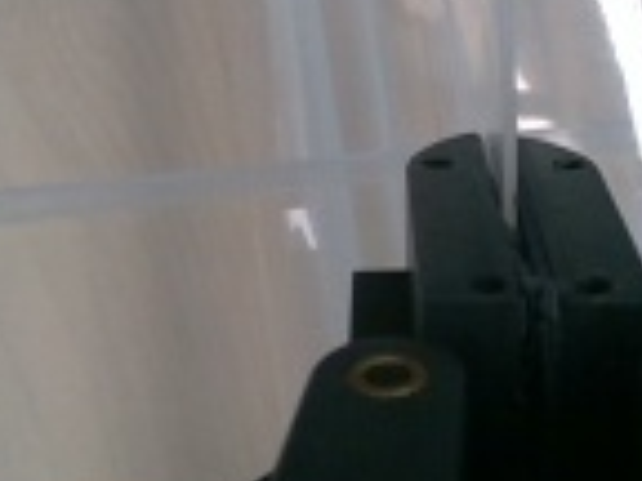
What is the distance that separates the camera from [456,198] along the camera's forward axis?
0.100 meters

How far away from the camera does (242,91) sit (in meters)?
0.287

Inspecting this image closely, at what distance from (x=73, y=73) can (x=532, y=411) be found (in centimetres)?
22.4

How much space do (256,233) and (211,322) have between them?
0.028m

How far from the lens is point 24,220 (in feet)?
0.896

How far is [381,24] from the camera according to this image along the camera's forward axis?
0.286 meters

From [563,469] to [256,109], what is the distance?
0.713 ft

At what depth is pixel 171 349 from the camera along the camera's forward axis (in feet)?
0.909

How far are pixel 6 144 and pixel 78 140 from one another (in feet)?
0.061

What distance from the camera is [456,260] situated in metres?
0.087

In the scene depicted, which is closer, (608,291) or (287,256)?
(608,291)

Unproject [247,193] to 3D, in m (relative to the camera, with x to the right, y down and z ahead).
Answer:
(-0.021, -0.014, 0.285)

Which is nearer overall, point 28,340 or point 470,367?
point 470,367

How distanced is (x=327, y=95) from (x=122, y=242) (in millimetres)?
72

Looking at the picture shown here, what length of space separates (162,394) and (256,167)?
0.068 m

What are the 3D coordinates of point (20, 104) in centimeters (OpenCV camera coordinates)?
(-8.3, -3.8, 27.5)

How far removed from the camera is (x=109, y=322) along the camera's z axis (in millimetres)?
275

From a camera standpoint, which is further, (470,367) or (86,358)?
(86,358)

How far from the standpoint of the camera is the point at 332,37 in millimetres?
288

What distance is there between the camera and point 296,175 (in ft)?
0.940

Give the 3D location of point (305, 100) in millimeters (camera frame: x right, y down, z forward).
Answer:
(-4, -42, 288)
